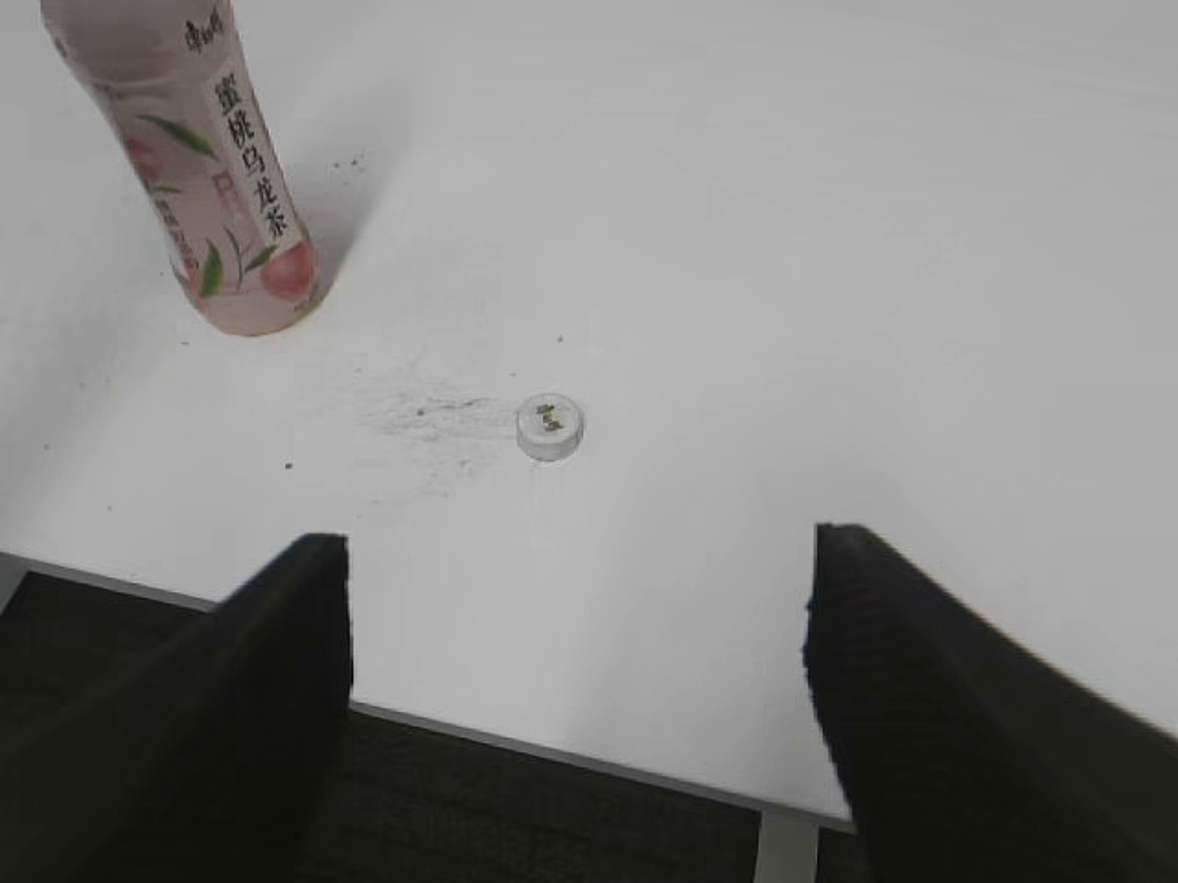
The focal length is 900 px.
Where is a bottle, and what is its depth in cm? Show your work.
Position in the image: (157, 63)
Opposite edges: (138, 177), (261, 113)
Span in the image = sqrt((261 - 138)^2 + (177 - 113)^2) = 139 px
Physical span ≈ 5.3 cm
Distance = focal length * physical span / span in the image = 900 * 5.3 / 139 = 34.3 cm
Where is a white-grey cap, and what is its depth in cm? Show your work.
Position in the image: (549, 422)
Opposite edges: (551, 394), (551, 460)
Span in the image = 460 - 394 = 66 px
Physical span ≈ 3.0 cm
Distance = focal length * physical span / span in the image = 900 * 3.0 / 66 = 40.9 cm
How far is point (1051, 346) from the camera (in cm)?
42.6
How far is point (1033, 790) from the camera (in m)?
0.066
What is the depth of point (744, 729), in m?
0.328
